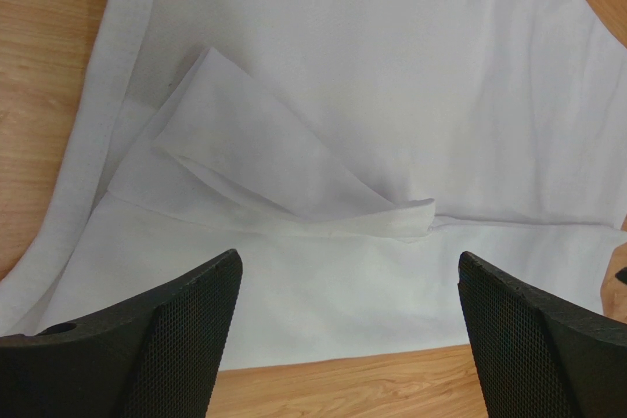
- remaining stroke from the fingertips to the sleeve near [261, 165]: 6.5 cm
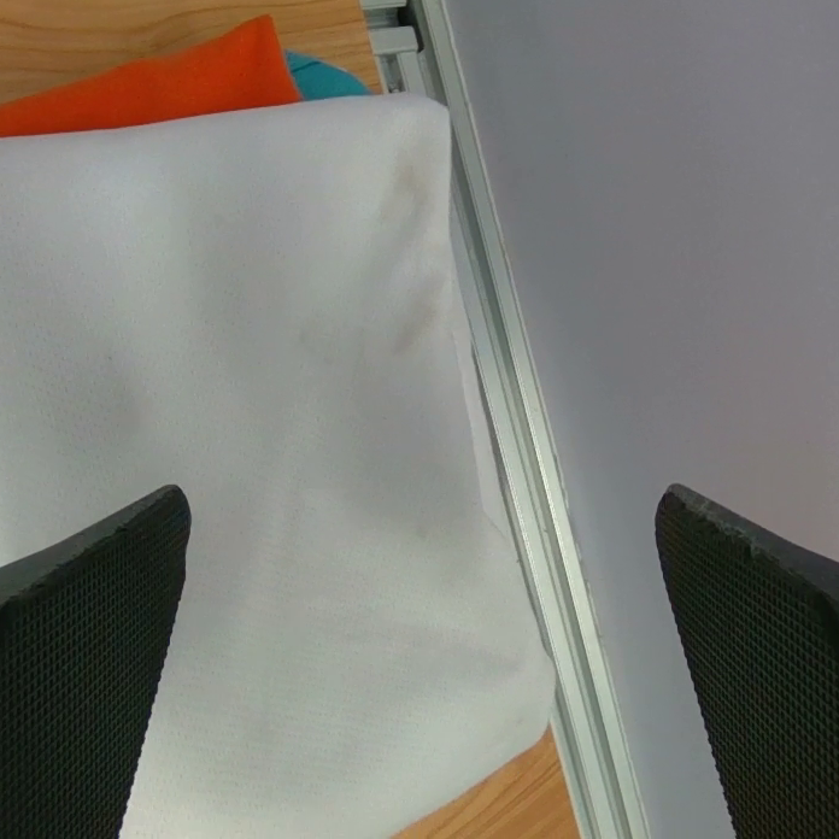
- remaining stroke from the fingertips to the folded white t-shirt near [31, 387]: 3.5 cm
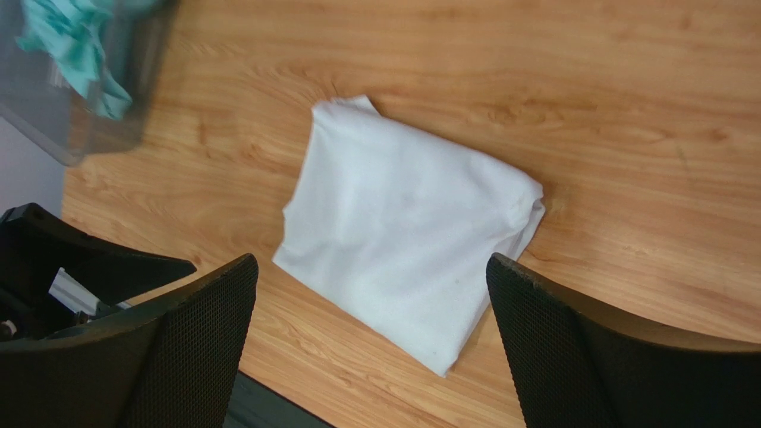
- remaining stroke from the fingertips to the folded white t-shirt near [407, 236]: 12.6 cm
